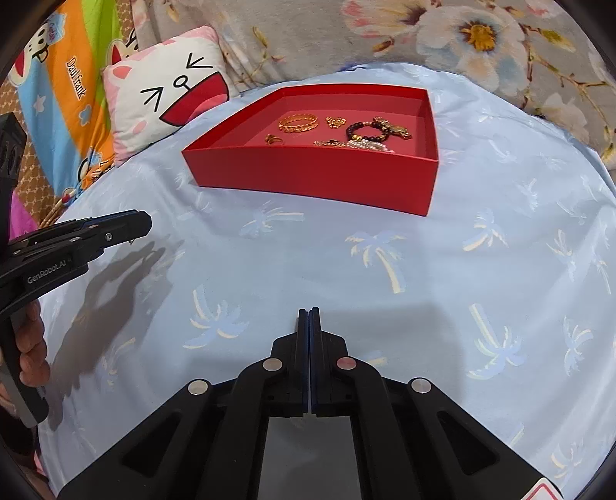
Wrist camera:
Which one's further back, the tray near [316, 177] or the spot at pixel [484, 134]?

the spot at pixel [484, 134]

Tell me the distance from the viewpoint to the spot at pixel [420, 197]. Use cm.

15.6 centimetres.

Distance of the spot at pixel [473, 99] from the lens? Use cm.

I'd estimate 25.4 centimetres.

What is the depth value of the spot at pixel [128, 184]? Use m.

Estimated at 0.317 metres.

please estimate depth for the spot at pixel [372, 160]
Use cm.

It's about 14.9 centimetres away.

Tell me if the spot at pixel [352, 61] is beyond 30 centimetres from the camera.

Yes.

